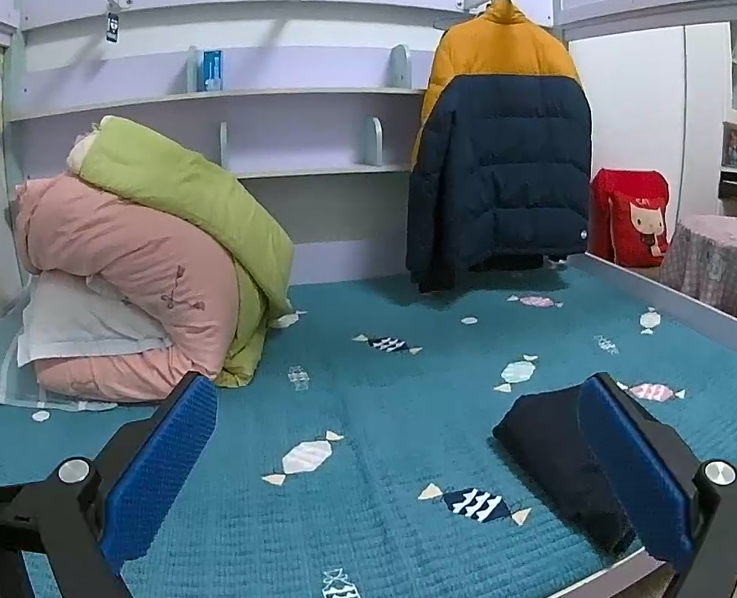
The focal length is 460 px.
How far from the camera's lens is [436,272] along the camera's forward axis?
1.301 m

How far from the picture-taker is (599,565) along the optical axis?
19.59 inches

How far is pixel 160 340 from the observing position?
2.844 feet

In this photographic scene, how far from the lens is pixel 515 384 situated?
933mm

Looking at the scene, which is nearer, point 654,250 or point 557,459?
point 557,459

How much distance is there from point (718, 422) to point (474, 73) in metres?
1.058

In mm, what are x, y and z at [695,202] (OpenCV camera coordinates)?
(1628, -441, 1803)

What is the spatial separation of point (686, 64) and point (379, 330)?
80.14 inches

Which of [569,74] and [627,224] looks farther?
[627,224]

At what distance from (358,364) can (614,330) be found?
0.699 metres

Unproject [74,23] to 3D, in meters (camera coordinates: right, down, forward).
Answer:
(-0.990, -0.854, 1.045)

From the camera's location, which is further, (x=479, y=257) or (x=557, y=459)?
(x=479, y=257)

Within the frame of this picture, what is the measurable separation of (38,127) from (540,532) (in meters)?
1.687

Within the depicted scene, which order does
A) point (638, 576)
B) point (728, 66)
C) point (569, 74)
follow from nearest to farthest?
point (638, 576), point (569, 74), point (728, 66)

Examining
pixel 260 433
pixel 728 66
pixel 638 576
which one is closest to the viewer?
pixel 638 576

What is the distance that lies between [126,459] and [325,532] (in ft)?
1.963

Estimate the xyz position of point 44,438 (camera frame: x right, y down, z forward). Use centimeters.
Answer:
(-63.8, 29.3, 69.9)

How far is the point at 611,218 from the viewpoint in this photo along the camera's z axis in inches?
64.58

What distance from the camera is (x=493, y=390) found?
3.014ft

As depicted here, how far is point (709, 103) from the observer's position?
5.172 ft

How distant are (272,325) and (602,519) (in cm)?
95.2

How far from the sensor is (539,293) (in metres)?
1.396

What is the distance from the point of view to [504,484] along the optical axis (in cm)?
66.5
